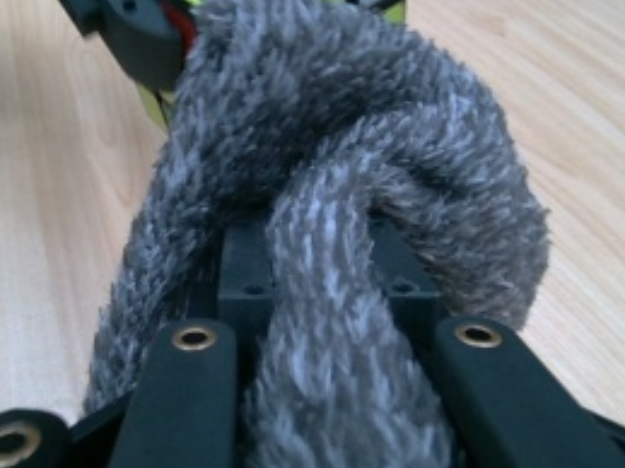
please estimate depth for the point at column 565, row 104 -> 33.8 cm
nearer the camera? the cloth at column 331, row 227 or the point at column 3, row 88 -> the cloth at column 331, row 227
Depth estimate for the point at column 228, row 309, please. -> 7.6 cm
